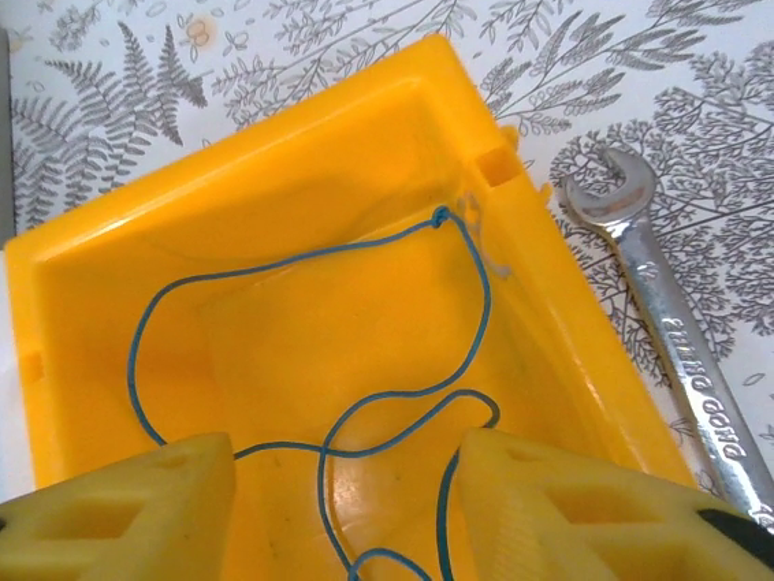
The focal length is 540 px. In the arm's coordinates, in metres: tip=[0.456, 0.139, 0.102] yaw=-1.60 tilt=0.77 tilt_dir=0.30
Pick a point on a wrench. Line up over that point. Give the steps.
Wrench: pixel (678, 335)
Going straight down, the gripper lands at: (423, 431)
Error right in the image ≈ 0.076 m
Error up in the image ≈ 0.025 m
Image right, in the arm's axes = (cos(yaw), sin(yaw)) = (cos(-1.60), sin(-1.60)) = (-0.029, -1.000)
Image up, in the arm's axes = (-sin(yaw), cos(yaw)) = (1.000, -0.029)
Move = error right * image right + error up * image up = 0.076 * (-0.029, -1.000) + 0.025 * (1.000, -0.029) = (0.023, -0.077) m
New position = tip + move = (0.456, 0.139) + (0.023, -0.077) = (0.479, 0.062) m
Distance to move = sqrt(0.023^2 + (-0.077)^2) = 0.080 m
Lined up to begin with (within 0.02 m)? 0.080 >= 0.02, so no
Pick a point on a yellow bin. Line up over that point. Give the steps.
Yellow bin: pixel (255, 185)
Going straight down, the gripper lands at: (423, 431)
Error right in the image ≈ -0.027 m
Error up in the image ≈ 0.062 m
Image right, in the arm's axes = (cos(yaw), sin(yaw)) = (cos(-1.60), sin(-1.60)) = (-0.029, -1.000)
Image up, in the arm's axes = (-sin(yaw), cos(yaw)) = (1.000, -0.029)
Move = error right * image right + error up * image up = -0.027 * (-0.029, -1.000) + 0.062 * (1.000, -0.029) = (0.063, 0.025) m
New position = tip + move = (0.456, 0.139) + (0.063, 0.025) = (0.519, 0.164) m
Distance to move = sqrt(0.063^2 + 0.025^2) = 0.068 m
Lined up to begin with (within 0.02 m)? 0.068 >= 0.02, so no
